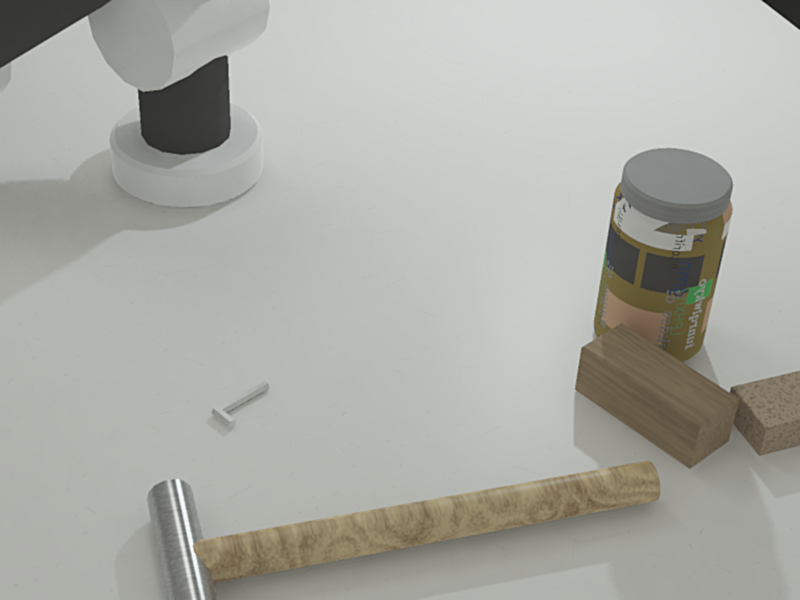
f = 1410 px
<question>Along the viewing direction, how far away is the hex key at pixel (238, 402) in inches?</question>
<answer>35.4</answer>
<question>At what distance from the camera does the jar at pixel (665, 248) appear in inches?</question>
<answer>34.9</answer>
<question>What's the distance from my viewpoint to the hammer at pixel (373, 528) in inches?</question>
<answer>31.2</answer>
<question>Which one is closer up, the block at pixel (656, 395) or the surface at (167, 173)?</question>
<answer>block at pixel (656, 395)</answer>
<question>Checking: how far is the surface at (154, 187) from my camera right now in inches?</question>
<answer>41.9</answer>
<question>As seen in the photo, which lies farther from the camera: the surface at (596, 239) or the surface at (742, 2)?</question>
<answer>surface at (742, 2)</answer>
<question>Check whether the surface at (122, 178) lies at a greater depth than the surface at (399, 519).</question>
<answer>yep</answer>
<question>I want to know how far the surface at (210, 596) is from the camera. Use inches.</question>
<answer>29.5</answer>
